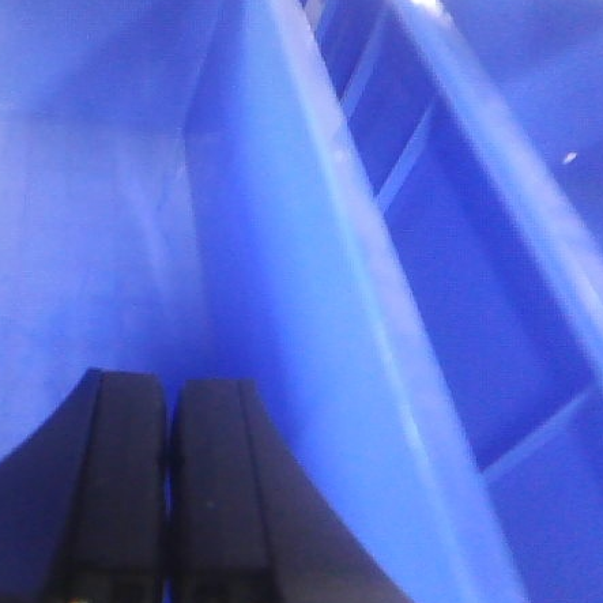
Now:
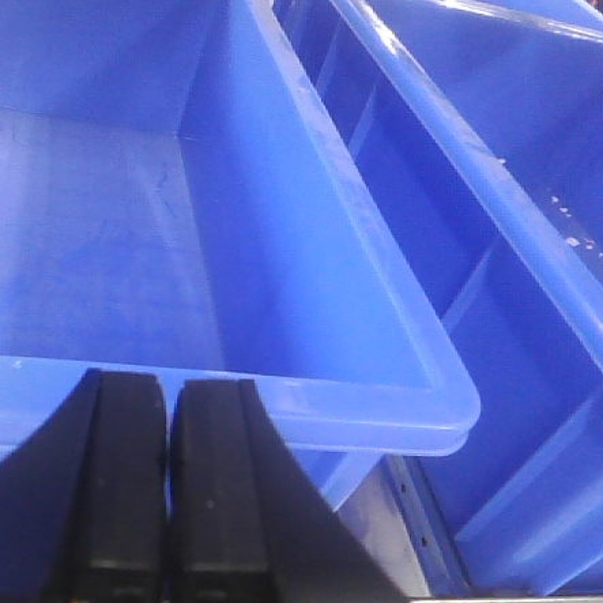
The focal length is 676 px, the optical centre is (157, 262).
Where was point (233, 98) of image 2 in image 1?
[249, 122]
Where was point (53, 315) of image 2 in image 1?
[22, 412]
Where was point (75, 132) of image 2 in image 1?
[59, 136]
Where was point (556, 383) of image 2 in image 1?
out of view
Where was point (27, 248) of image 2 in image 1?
out of view
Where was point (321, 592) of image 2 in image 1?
on the gripper
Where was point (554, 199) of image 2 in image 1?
out of view
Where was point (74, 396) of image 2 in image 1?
on the gripper
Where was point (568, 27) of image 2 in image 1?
out of view
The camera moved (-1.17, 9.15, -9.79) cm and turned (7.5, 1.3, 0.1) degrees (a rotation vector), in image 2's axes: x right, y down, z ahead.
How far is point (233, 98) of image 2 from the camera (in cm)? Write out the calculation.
Same point in image 1: (249, 122)
Lens distortion: small
With the camera's turn undone = (249, 122) rotated by (-7.5, -1.3, -0.1) degrees = (232, 212)
Parallax in y = 212 - 98 = 114 px
Pixels from centre = 212 - 262 = -50 px
Depth = (focal length × move down - pixels from centre × move ahead) / parallax = (676 × 9.15 - (-50) × (-9.79)) / 114 = (6185.4 - 489.5) / 114 = 5695.9 / 114 = 50.0 cm
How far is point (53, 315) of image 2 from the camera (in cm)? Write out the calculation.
Same point in image 1: (22, 412)
Lens distortion: small
With the camera's turn undone = (22, 412) rotated by (-7.5, -1.3, -0.1) degrees = (1, 509)
Parallax in y = 509 - 315 = 194 px
Pixels from centre = 509 - 262 = 247 px
Depth = (focal length × move down - pixels from centre × move ahead) / parallax = (676 × 9.15 - 247 × (-9.79)) / 194 = (6185.4 - (-2418.13)) / 194 = 8603.53 / 194 = 44.3 cm
